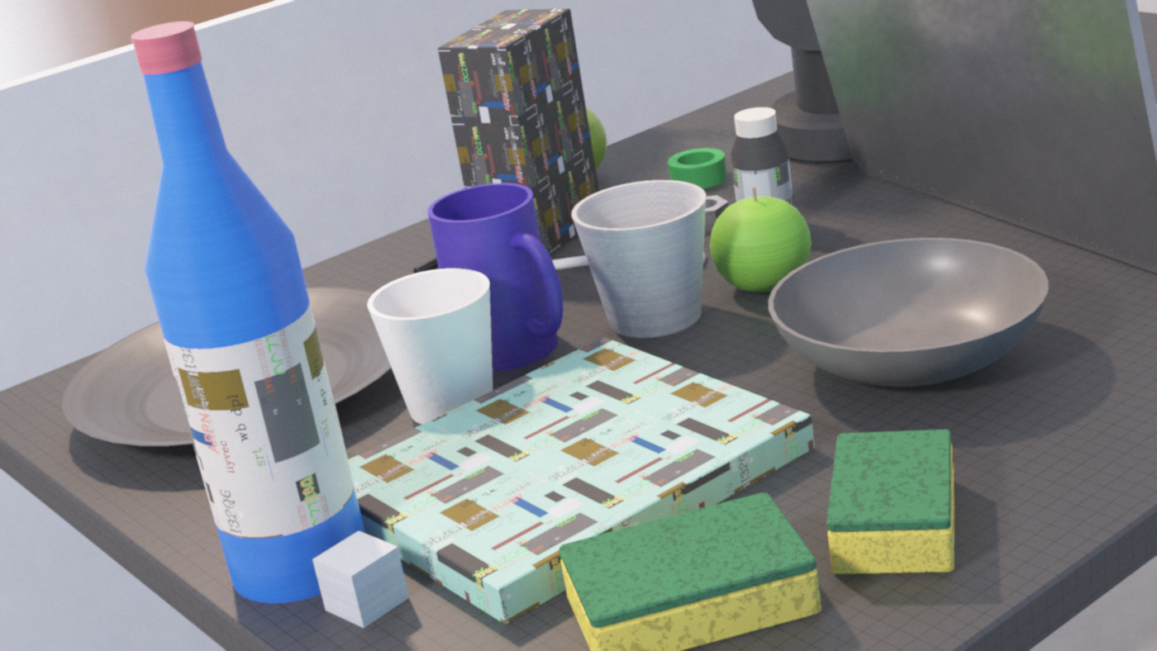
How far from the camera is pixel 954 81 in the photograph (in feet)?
3.827

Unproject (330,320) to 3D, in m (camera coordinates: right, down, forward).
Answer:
(-0.178, -0.004, 1.202)

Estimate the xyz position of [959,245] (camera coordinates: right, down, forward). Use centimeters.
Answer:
(24.5, -5.1, 107.1)

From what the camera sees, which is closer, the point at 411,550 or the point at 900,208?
the point at 411,550

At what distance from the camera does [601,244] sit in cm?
108.8

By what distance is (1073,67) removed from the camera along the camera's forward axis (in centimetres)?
104.7

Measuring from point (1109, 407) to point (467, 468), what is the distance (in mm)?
363

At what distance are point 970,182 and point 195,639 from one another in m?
0.912

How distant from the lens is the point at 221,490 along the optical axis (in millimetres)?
864

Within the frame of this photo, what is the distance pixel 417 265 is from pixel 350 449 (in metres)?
0.280

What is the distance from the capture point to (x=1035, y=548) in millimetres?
823

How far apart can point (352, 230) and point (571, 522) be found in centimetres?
86.0

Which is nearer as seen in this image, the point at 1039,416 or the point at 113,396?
the point at 1039,416

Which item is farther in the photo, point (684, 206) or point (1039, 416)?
point (684, 206)

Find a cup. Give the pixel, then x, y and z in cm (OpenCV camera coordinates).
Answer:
(439, 344), at (-8.5, 1.1, 101.4)

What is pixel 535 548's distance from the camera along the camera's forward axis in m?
0.853

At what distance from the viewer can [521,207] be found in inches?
42.32

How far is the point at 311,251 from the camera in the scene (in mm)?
1653
